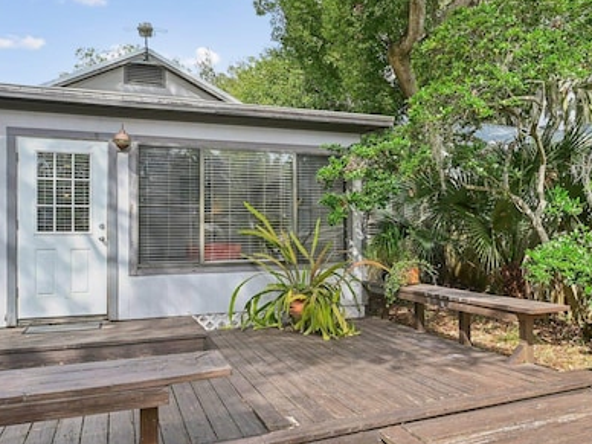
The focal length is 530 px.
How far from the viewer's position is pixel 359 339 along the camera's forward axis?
5177 millimetres

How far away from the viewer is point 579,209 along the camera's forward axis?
4659 mm

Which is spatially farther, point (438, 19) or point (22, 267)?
point (438, 19)

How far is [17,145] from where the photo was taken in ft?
18.1

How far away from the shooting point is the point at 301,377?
12.7 ft

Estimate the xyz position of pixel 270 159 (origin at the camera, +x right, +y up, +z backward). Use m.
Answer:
(-0.28, 0.73, -6.32)

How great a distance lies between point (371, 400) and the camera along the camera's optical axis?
10.8 ft

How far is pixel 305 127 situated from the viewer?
6.37 metres

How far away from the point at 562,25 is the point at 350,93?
5432mm

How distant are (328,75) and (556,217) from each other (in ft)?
20.7

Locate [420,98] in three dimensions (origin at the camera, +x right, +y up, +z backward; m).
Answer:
(1.22, 1.21, -5.19)

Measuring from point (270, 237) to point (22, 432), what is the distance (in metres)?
3.04

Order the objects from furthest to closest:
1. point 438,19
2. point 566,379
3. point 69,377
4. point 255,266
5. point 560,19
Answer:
point 438,19 → point 255,266 → point 560,19 → point 566,379 → point 69,377

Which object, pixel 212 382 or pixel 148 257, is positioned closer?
pixel 212 382

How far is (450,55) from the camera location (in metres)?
5.48

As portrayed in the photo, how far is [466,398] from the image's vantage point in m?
3.18

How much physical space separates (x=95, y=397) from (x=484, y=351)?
339cm

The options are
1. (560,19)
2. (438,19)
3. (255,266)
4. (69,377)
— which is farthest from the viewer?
(438,19)

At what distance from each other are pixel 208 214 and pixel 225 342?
1587mm

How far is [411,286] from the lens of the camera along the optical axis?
5699 mm

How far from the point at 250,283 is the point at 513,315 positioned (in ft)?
10.00

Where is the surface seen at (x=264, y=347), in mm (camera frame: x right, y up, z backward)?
(-280, -1155, -4903)

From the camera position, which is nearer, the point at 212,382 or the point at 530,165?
the point at 212,382
